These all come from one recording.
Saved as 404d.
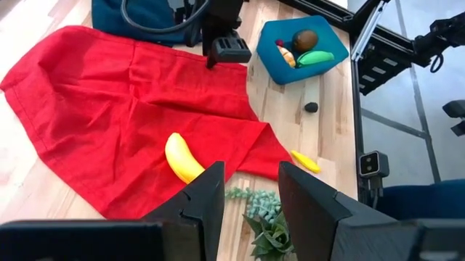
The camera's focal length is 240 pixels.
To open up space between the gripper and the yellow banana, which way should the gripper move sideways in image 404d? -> left
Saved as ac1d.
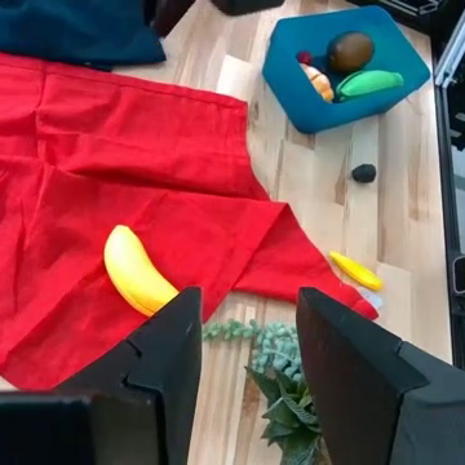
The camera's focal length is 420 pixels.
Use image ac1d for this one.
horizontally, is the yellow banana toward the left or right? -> right
